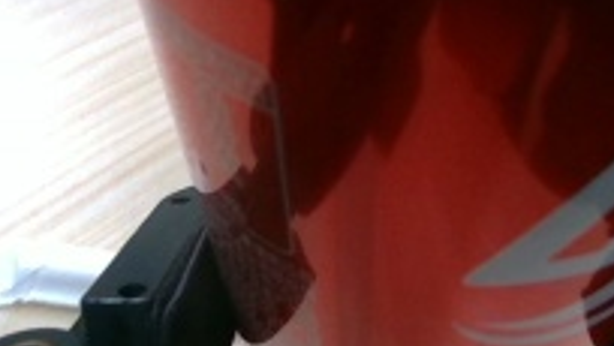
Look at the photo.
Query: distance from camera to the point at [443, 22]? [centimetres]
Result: 3.9
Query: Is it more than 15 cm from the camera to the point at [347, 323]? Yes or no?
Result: no
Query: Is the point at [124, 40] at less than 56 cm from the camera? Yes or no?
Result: yes
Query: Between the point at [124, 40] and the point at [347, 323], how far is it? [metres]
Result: 0.249
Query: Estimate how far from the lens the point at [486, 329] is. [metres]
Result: 0.061
